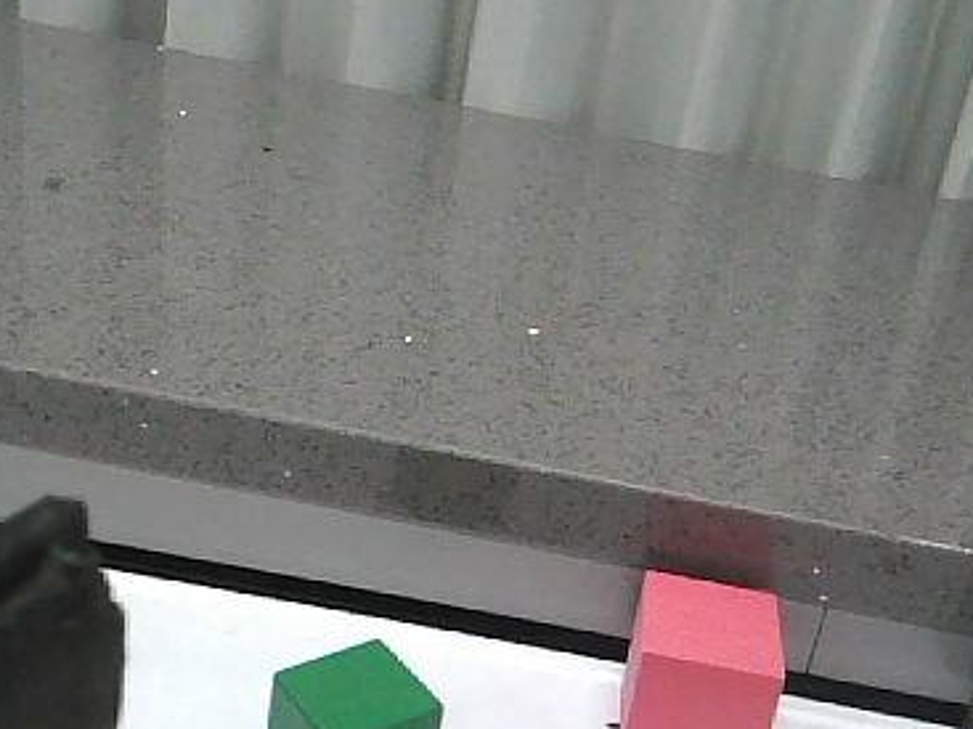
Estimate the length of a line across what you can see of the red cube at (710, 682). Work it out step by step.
Real span ≈ 6.1 cm
Endpoints: (629, 667), (778, 695)
Apparent span = √((778 - 629)² + (695 - 667)²) = 152 px
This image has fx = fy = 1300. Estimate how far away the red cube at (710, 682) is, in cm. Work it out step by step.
Distance = focal length × real span / apparent span = 1300 × 6.1 / 152 = 52.2 cm
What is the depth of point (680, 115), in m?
1.18
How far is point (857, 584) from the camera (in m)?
0.59
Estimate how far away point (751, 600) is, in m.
0.57
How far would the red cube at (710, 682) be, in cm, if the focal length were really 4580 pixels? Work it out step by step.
Distance = focal length × real span / apparent span = 4580 × 6.1 / 152 = 183.8 cm
